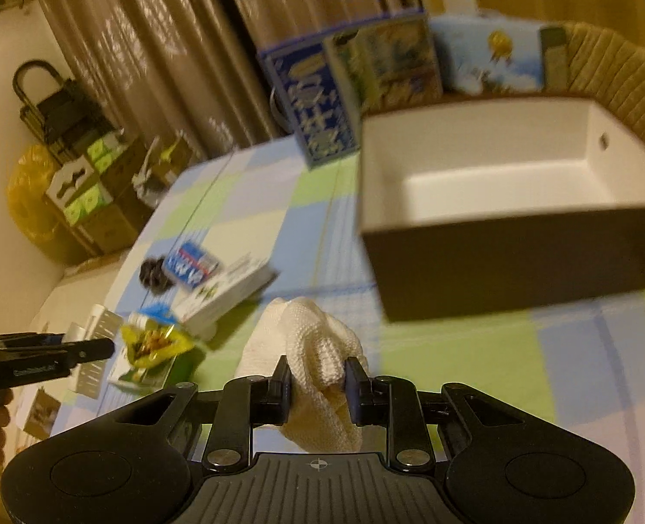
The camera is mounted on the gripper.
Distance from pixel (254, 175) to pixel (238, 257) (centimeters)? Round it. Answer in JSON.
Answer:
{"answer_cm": 23}
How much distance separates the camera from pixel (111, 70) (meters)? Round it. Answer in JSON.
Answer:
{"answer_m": 1.30}
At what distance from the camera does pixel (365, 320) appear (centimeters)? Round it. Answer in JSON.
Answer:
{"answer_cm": 31}
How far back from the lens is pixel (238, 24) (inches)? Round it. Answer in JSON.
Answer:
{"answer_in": 47}
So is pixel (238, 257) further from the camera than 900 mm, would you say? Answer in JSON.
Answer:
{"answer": false}
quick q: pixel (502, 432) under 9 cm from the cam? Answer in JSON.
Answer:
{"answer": true}
